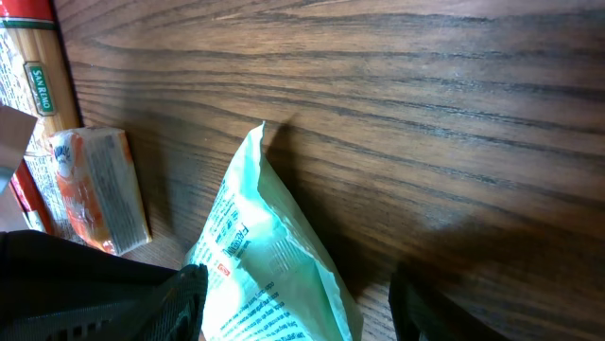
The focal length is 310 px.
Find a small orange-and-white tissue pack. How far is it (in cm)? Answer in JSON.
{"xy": [91, 152], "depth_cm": 16.6}
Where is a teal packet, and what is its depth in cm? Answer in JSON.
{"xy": [278, 296], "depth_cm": 9.5}
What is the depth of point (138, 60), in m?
0.152
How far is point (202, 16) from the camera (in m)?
0.118
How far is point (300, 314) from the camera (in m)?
0.093
